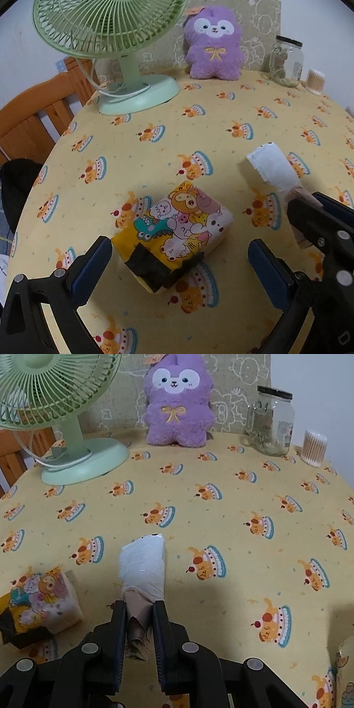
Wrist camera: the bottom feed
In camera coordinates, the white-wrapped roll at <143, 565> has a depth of 144 millimetres.
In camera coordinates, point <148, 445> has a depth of 410 millimetres.
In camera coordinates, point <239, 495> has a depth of 273 millimetres.
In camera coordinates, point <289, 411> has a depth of 321 millimetres.
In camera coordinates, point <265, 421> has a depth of 347 millimetres.
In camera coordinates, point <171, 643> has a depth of 79 millimetres.
